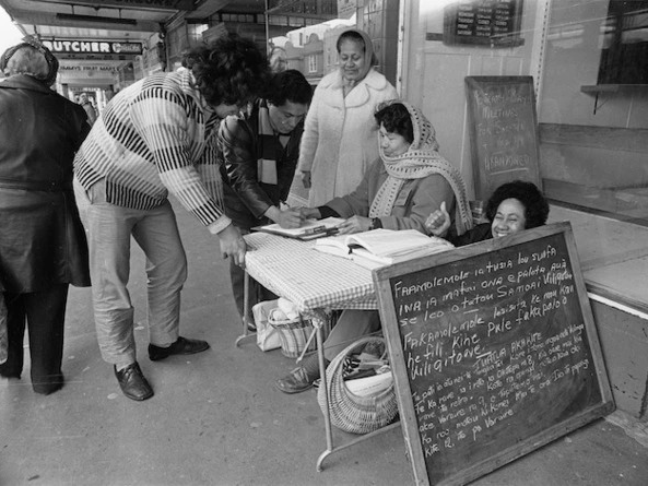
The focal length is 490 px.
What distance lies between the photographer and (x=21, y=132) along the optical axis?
2046mm

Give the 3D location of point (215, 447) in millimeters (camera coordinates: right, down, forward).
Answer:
(-411, 776, 1882)

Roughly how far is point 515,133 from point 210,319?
7.37 feet

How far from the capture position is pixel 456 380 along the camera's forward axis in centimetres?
156

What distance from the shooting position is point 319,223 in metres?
2.24

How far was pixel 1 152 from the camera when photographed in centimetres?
204

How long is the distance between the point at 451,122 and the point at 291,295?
7.63 ft

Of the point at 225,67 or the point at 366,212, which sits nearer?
the point at 225,67

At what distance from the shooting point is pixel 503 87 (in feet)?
10.2

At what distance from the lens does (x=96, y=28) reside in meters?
9.56

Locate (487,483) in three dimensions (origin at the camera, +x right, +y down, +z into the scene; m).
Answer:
(0.55, 0.81, 1.65)

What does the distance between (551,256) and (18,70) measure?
2.28 meters

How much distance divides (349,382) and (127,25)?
374 inches

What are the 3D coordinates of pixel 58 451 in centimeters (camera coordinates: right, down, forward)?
(-100, 79, 187)

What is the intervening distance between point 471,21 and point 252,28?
233 inches

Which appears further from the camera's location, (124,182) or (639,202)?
(639,202)

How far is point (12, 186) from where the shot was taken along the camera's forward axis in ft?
6.81

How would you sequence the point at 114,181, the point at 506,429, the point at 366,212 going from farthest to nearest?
the point at 366,212
the point at 114,181
the point at 506,429

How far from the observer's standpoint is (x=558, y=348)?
179 cm

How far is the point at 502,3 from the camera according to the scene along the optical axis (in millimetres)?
3281

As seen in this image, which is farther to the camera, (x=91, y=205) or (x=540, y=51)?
(x=540, y=51)

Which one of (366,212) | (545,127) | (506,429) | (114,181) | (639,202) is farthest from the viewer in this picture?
(545,127)

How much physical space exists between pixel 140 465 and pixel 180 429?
223mm
